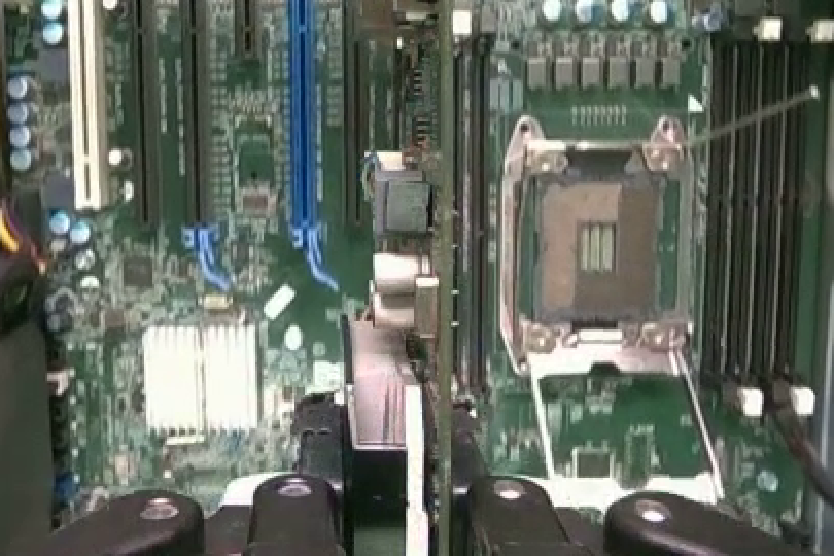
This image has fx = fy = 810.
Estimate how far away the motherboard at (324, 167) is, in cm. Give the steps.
Real span ~ 31.5 cm
Opposite edges: (14, 164), (819, 174)
Apparent span = sqrt((819 - 14)**2 + (174 - 164)**2) = 805 px
Depth = focal length * real span / apparent span = 810 * 31.5 / 805 = 31.7 cm
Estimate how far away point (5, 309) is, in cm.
27.8
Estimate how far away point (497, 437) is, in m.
0.329
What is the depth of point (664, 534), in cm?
9.6
